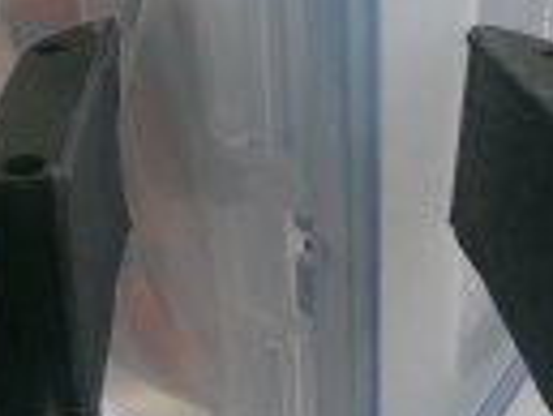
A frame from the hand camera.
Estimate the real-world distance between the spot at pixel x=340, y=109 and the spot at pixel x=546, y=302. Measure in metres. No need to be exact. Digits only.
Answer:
0.03
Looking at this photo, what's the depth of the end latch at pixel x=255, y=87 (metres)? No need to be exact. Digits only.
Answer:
0.11
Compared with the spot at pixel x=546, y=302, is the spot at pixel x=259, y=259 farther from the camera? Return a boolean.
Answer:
true
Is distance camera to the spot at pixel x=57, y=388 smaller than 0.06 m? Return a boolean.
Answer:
false
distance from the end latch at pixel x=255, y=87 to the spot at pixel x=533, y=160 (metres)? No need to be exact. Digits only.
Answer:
0.03
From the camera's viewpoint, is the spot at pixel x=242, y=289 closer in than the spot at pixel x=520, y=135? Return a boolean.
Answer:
false
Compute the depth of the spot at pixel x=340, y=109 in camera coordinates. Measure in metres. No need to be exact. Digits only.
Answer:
0.11
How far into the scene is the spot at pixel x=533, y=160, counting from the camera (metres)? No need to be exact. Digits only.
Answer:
0.10
